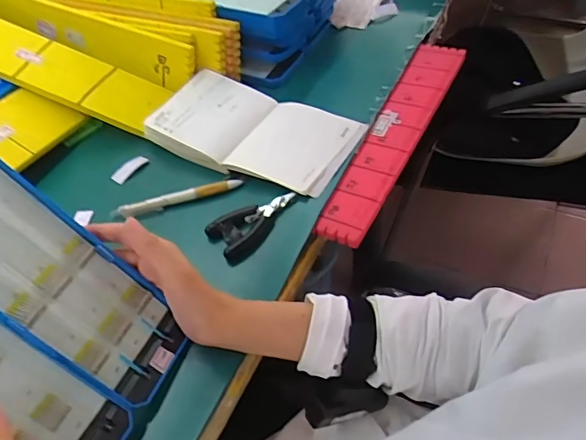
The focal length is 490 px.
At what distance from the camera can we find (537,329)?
1.077 feet

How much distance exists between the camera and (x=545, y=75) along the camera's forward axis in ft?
3.866

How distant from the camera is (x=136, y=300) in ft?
1.355

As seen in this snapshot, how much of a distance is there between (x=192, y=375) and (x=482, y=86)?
0.932 metres

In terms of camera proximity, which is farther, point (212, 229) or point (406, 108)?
point (406, 108)

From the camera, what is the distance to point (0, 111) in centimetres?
60.4

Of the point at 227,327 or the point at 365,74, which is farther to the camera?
the point at 365,74

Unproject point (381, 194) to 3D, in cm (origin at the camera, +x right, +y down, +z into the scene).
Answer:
(9.2, -2.6, 51.0)

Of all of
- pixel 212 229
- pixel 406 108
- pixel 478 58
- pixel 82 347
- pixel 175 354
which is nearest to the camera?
pixel 82 347

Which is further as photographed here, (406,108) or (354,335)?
(406,108)

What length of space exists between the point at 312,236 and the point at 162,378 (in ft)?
0.642

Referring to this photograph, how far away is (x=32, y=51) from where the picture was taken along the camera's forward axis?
64.6cm

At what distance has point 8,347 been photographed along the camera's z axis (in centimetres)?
34.1

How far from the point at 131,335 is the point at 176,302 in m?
0.057

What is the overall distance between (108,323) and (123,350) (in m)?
0.025

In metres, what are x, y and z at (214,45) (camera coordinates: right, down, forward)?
(-0.104, -0.229, 0.645)

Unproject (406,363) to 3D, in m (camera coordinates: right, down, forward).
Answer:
(0.092, 0.116, 0.398)

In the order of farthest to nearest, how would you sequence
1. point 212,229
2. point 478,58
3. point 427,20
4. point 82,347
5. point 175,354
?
point 478,58, point 427,20, point 212,229, point 175,354, point 82,347

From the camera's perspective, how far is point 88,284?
1.278 ft

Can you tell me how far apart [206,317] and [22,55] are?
1.570 ft

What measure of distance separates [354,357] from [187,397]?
21.4 centimetres

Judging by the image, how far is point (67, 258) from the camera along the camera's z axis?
38.2cm

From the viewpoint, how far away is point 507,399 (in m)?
0.303
